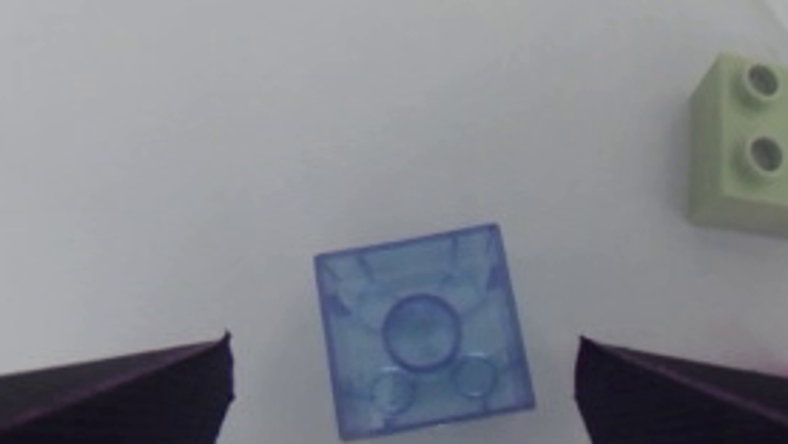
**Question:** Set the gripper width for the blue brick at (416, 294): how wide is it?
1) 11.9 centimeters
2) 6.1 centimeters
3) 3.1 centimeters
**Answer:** 3

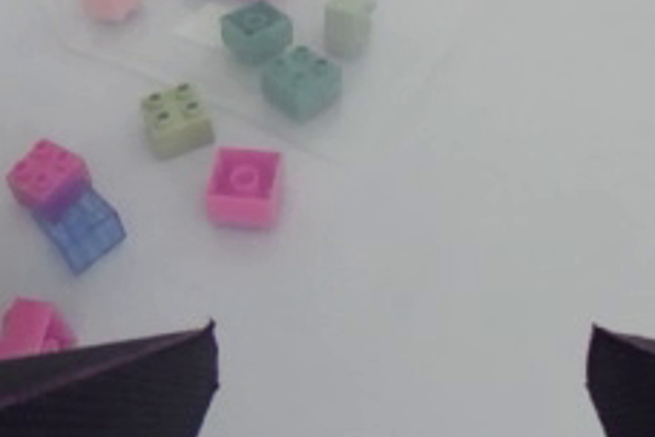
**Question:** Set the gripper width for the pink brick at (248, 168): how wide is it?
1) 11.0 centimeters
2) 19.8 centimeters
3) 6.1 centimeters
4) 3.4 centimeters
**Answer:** 4

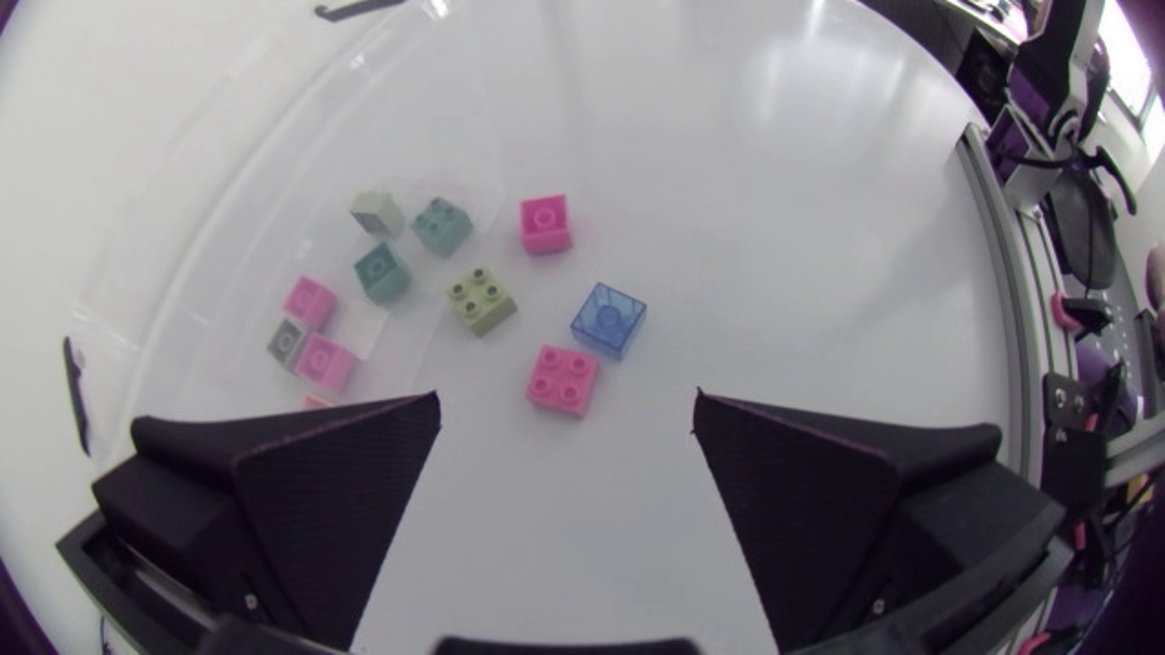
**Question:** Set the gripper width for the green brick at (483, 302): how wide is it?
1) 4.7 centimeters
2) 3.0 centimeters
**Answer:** 2

